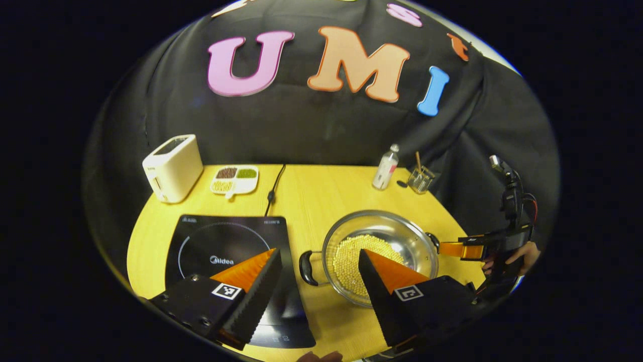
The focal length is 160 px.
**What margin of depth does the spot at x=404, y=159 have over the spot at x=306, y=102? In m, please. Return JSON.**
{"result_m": 0.220}

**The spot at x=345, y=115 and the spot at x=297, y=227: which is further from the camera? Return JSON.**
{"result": "spot at x=345, y=115"}

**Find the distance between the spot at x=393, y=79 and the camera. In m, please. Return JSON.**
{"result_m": 0.407}

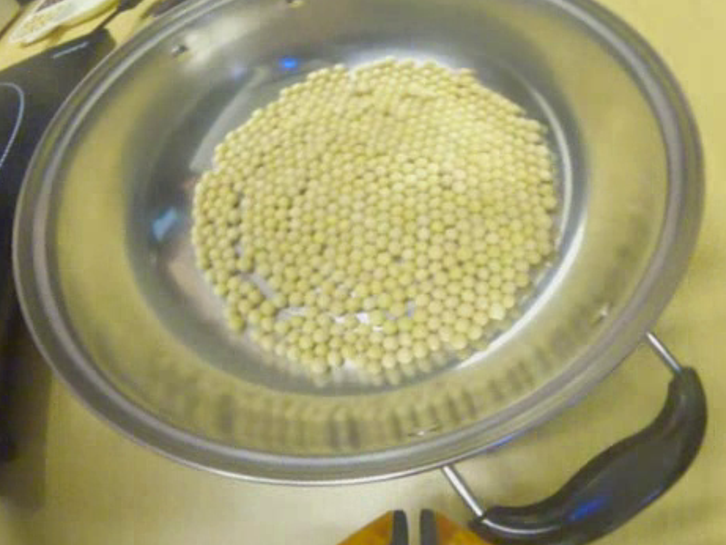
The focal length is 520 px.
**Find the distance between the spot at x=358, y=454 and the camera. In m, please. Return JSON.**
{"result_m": 0.134}

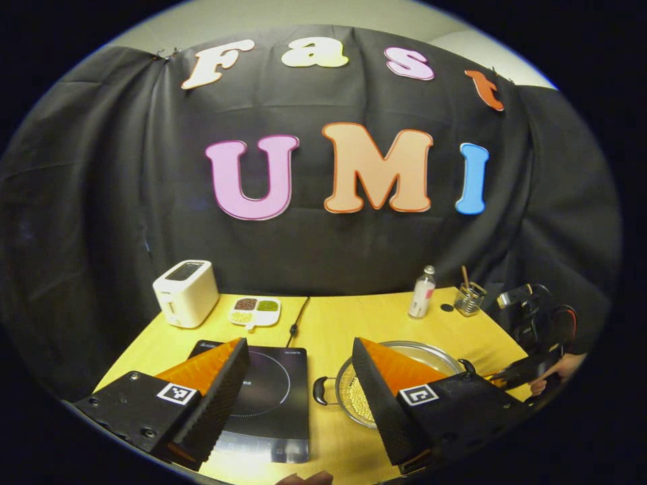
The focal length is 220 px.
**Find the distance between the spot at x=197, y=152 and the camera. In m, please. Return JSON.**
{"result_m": 0.541}

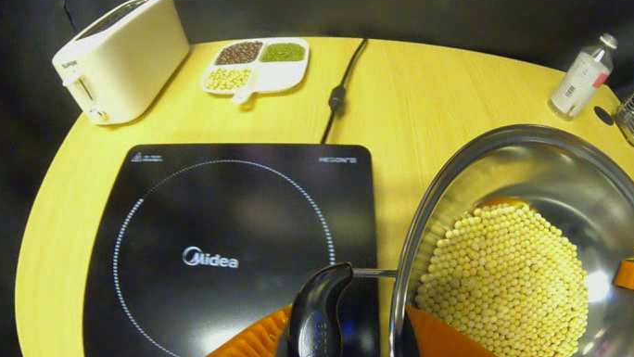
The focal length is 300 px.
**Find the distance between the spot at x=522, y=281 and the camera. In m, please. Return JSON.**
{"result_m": 0.169}

